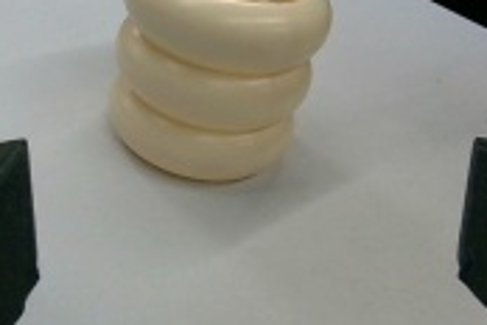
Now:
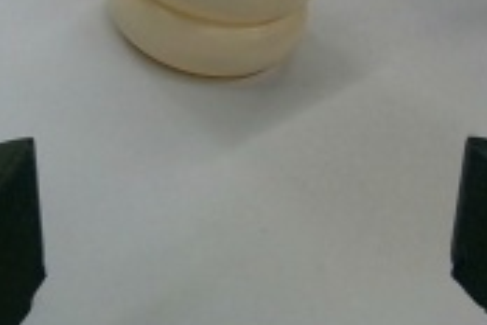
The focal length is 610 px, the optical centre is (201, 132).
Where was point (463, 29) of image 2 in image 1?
[441, 136]
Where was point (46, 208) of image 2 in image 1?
[46, 306]
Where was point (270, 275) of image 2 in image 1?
out of view
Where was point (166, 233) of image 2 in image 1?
out of view
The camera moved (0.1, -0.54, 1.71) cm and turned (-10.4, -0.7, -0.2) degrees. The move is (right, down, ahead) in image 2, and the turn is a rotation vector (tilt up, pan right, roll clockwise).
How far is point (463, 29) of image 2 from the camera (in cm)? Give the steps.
In image 1: (441, 136)
Lens distortion: small
Without the rotation = (441, 136) rotated by (10.4, 0.7, 0.2) degrees = (454, 25)
Parallax in x = 454 - 463 = -9 px, too small to triangulate
Depth ≈ 38.2 cm
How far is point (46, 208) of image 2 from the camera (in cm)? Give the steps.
In image 1: (46, 306)
Lens distortion: small
Without the rotation = (46, 306) rotated by (10.4, 0.7, 0.2) degrees = (59, 190)
Parallax in y = 190 - 208 = -18 px
Pixels from centre = 190 - 132 = 58 px
Depth = (focal length * move down - pixels from centre * move ahead) / parallax = (610 * (-0.54) - 58 * 1.71) / (-18) = (-329.4 - 99.18) / (-18) = -428.58 / (-18) = 23.8 cm
